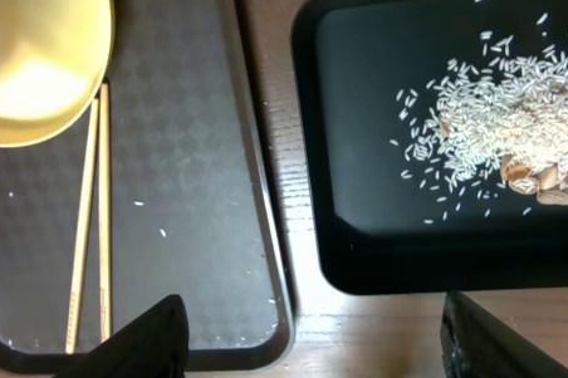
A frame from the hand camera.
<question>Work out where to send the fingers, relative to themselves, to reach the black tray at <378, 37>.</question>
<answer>right: 42 millimeters; up: 47 millimeters; forward: 187 millimeters</answer>
